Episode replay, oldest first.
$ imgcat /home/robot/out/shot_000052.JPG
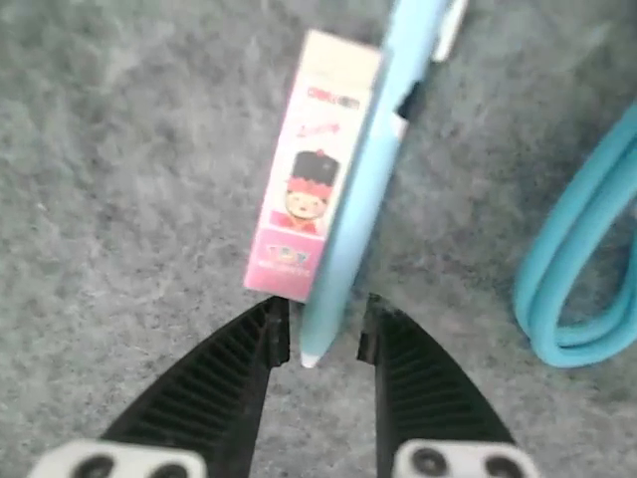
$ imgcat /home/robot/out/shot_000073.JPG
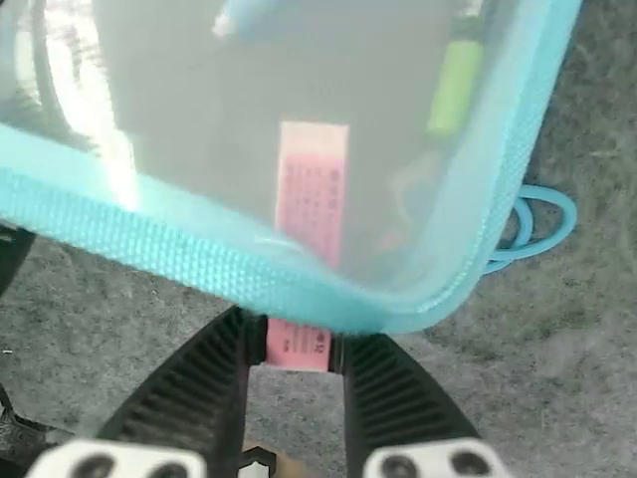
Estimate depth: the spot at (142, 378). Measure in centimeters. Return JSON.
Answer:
{"value_cm": 25.2}
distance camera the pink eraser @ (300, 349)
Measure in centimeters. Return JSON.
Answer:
{"value_cm": 11.6}
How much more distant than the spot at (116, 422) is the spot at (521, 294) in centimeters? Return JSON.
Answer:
{"value_cm": 14.4}
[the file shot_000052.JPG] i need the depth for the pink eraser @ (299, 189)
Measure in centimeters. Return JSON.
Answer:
{"value_cm": 10.8}
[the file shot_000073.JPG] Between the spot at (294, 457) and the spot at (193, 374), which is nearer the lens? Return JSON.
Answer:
{"value": "spot at (193, 374)"}
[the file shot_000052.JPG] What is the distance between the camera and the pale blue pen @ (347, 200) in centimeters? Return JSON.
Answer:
{"value_cm": 11.3}
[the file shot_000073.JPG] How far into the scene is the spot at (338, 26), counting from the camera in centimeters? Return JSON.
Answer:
{"value_cm": 16.2}
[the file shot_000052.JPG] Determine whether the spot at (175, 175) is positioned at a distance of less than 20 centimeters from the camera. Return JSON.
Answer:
{"value": true}
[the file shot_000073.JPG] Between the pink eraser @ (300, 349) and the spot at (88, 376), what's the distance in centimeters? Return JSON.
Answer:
{"value_cm": 19.3}
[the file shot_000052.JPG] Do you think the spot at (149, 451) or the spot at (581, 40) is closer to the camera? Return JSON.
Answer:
{"value": "spot at (149, 451)"}
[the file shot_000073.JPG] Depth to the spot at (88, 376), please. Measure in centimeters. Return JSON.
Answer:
{"value_cm": 25.3}
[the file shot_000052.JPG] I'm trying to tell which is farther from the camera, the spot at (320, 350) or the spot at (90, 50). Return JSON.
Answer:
{"value": "spot at (320, 350)"}
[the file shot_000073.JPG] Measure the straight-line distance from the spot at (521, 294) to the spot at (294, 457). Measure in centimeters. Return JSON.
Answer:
{"value_cm": 16.4}
